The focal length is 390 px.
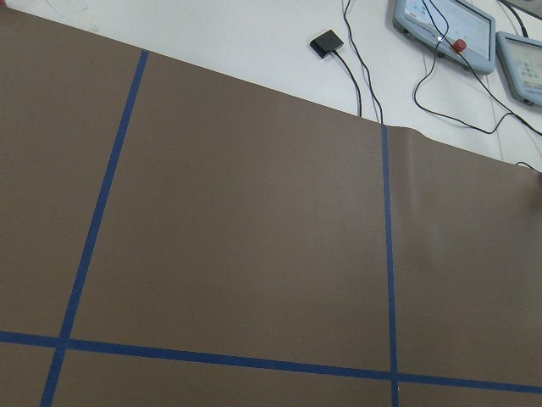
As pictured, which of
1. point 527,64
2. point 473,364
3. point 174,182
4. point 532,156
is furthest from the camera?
point 527,64

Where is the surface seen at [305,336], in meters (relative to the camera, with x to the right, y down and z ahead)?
(0.043, 0.166, 0.498)

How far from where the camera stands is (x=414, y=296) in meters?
0.573

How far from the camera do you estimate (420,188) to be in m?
0.648

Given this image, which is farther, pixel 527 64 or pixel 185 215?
pixel 527 64

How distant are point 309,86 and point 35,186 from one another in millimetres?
533

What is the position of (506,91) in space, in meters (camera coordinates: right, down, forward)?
(0.607, -0.294, 1.012)

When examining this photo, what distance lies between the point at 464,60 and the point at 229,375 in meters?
0.899

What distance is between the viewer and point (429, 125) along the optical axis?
34.31 inches

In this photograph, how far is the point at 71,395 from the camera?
0.394 meters

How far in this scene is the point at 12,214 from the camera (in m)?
0.431

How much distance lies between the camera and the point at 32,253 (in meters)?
0.425

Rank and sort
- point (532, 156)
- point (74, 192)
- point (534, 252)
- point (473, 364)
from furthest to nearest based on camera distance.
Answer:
point (532, 156), point (534, 252), point (473, 364), point (74, 192)

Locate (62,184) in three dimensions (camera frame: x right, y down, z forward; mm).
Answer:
(-244, -24, 460)

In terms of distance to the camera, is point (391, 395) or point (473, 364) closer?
point (391, 395)

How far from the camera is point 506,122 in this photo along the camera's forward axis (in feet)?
3.173

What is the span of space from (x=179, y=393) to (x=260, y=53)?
618 mm

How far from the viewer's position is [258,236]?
0.523m

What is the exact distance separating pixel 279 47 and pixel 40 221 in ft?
1.867

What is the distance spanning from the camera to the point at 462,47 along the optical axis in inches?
36.73

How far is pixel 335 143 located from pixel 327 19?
41.0 centimetres

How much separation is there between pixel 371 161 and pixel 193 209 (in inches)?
11.83

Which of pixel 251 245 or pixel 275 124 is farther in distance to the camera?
pixel 275 124
